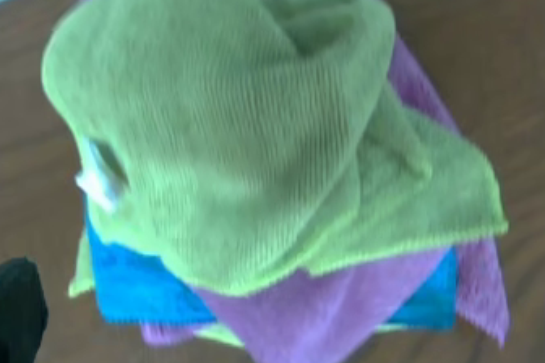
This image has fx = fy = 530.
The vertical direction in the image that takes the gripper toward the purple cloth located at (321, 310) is down.
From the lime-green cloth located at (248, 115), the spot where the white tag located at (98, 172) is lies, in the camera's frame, 7.1 centimetres left, 2.6 centimetres down and 4.4 centimetres forward.
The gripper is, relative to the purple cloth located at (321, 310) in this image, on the left.
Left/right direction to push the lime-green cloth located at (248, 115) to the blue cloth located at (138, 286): left.
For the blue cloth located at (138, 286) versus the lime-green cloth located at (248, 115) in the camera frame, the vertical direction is down.
